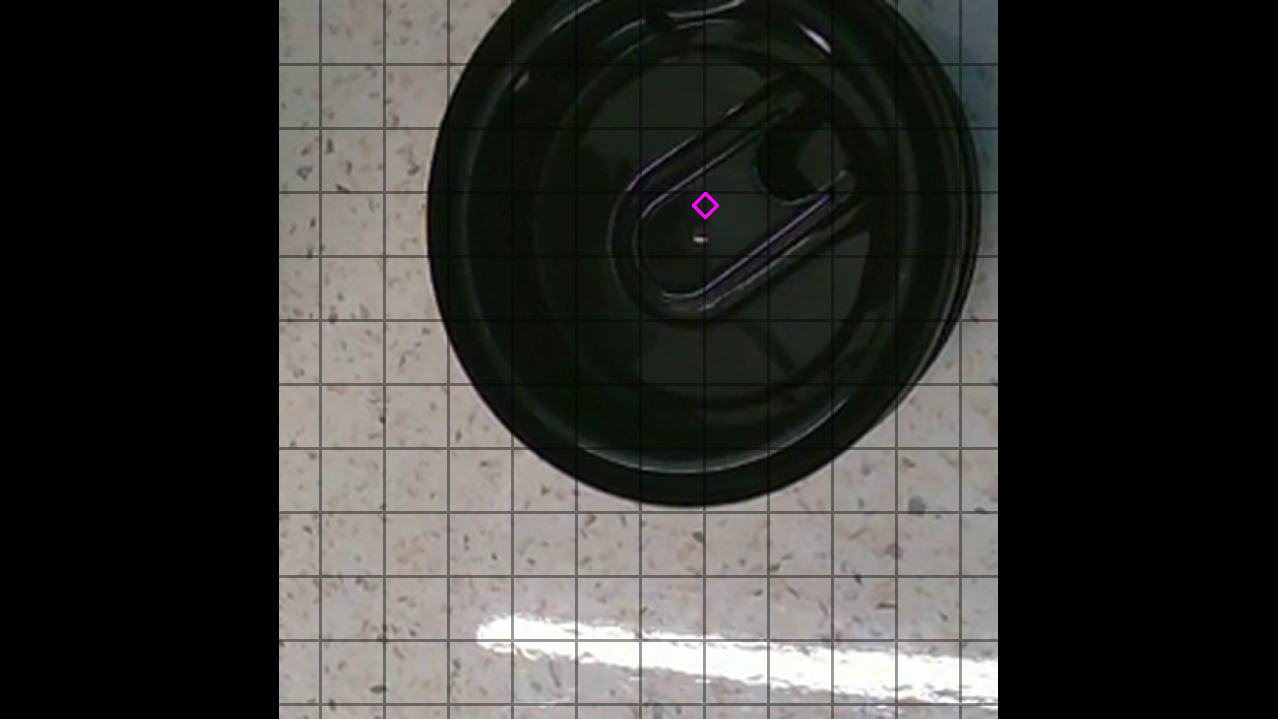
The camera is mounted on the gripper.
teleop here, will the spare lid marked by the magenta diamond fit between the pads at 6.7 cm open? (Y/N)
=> N
